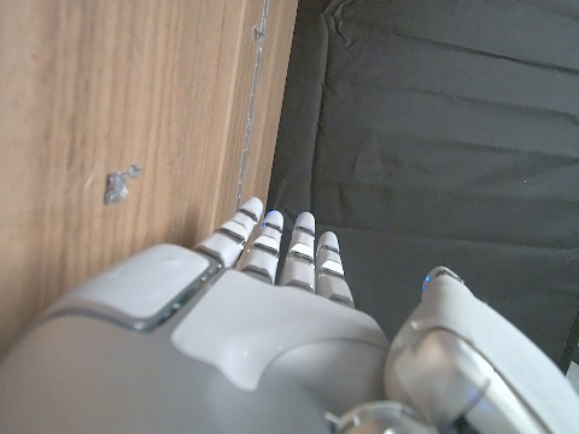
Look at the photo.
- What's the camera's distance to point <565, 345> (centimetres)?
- 59.8 centimetres
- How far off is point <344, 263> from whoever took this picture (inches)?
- 23.6 inches
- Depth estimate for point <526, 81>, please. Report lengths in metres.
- 0.518 metres
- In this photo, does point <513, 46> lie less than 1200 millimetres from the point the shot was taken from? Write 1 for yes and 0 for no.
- 1
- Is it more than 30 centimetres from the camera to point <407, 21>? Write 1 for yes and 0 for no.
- 1
